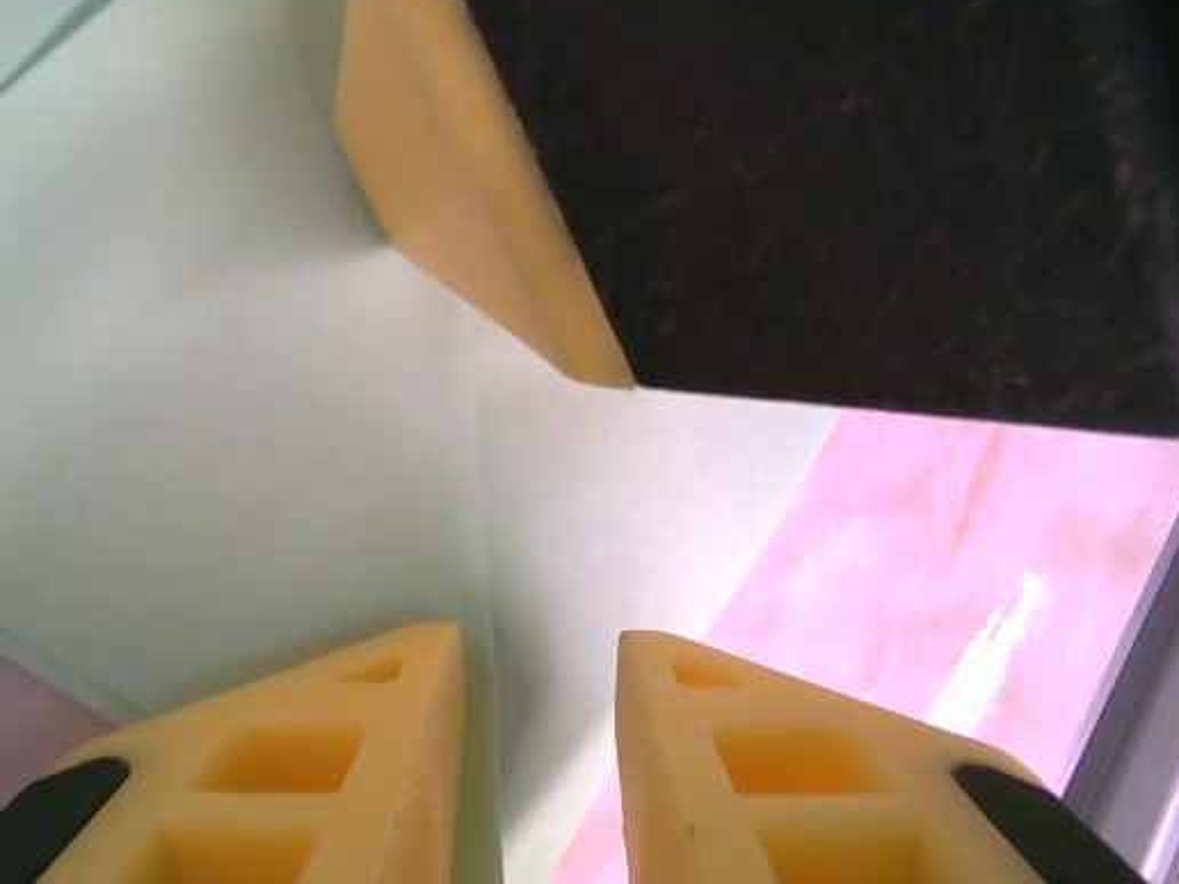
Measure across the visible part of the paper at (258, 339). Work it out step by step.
Physical size ≈ 9.5 cm
Edges: (37, 69), (607, 763)
Size in the image = √((607 - 37)² + (763 - 69)²) = 898 px
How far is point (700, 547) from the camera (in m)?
0.115
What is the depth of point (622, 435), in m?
0.108
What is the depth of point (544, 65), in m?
0.049
